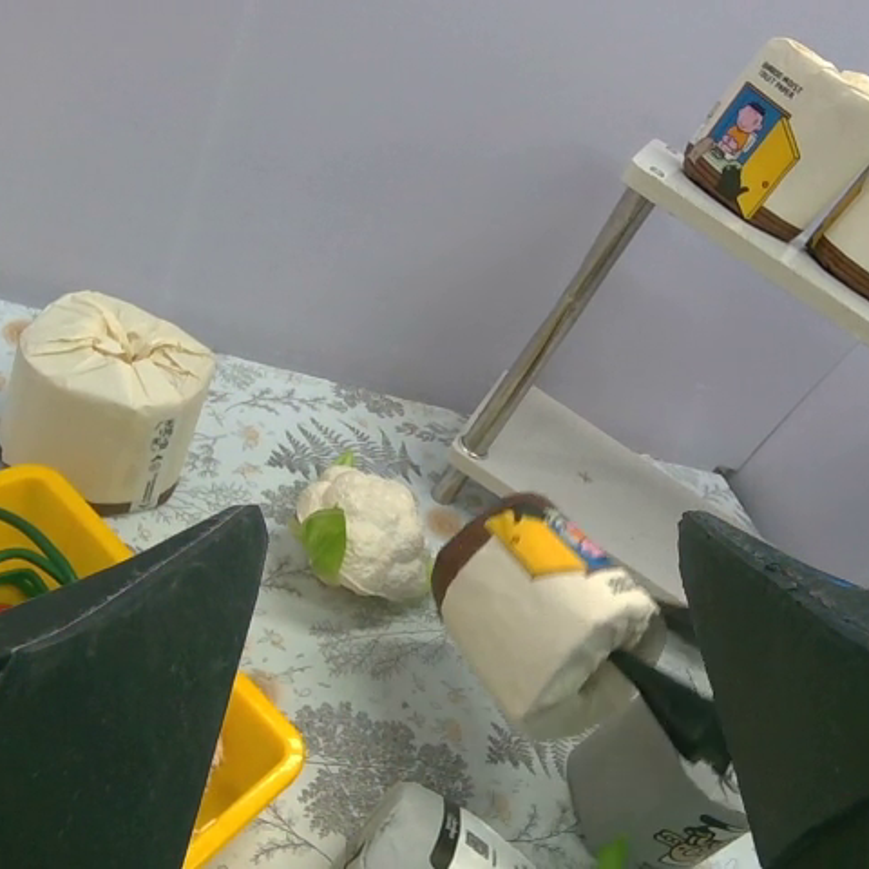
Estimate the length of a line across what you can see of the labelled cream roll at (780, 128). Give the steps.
True size ~ 11.6 cm
Edges: (729, 89), (852, 182)
Size in the image = sqrt((852 - 729)**2 + (182 - 89)**2) = 154 px
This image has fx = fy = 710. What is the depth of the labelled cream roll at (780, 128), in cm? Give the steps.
Distance from the camera = focal length * true size / size in the image = 710 * 11.6 / 154 = 53.5 cm
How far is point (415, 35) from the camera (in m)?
0.570
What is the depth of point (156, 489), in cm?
50.1
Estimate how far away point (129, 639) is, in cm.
9.3
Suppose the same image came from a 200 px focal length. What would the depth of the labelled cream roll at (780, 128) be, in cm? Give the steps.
Distance from the camera = focal length * true size / size in the image = 200 * 11.6 / 154 = 15.1 cm
